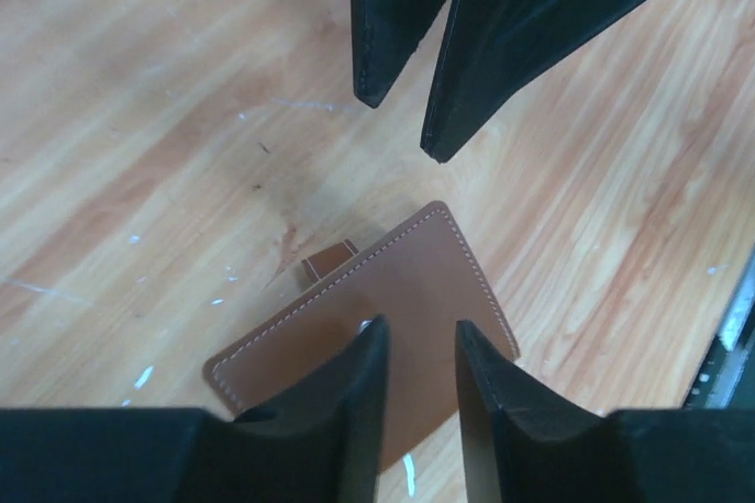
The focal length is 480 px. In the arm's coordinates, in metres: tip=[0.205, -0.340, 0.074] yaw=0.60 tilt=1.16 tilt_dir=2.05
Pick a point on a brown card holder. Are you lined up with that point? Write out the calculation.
Brown card holder: pixel (413, 280)
Going straight down, the gripper lands at: (398, 338)
Gap right in the picture ≈ 0.003 m
Gap up in the picture ≈ 0.021 m
Picture right, in the arm's axes = (cos(yaw), sin(yaw)) = (cos(0.60), sin(0.60)) = (0.825, 0.565)
Picture up, in the arm's axes = (-sin(yaw), cos(yaw)) = (-0.565, 0.825)
Move = gap right · picture right + gap up · picture up = 0.003 · (0.825, 0.565) + 0.021 · (-0.565, 0.825) = (-0.009, 0.019) m
Goal = tip + move = (0.205, -0.340) + (-0.009, 0.019) = (0.196, -0.321) m
Length of the move = √((-0.009)² + 0.019²) = 0.021 m
Lined up (within 0.02 m)? 0.021 ≥ 0.02, so no
